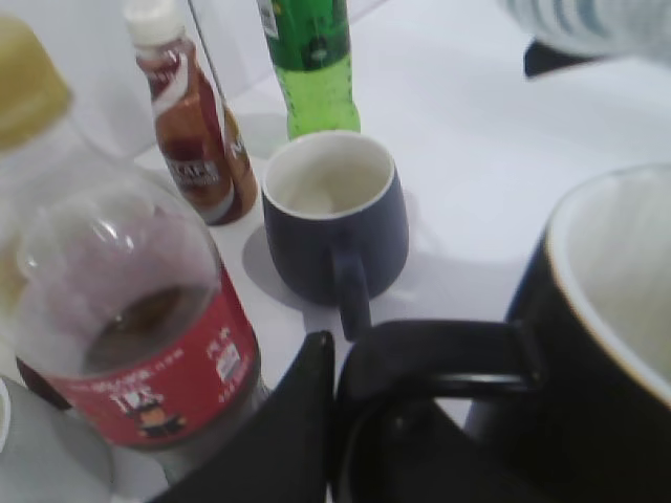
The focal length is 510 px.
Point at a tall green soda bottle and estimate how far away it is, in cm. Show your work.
Pixel: (309, 63)
Opposite edges: (274, 69), (350, 60)
Apparent size = √((350 - 274)² + (69 - 60)²) = 77 px
True size ≈ 5.9 cm
Distance = focal length · true size / apparent size = 510 · 5.9 / 77 = 39.1 cm
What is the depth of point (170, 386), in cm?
15.3
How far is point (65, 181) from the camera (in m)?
0.123
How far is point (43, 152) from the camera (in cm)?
11.4
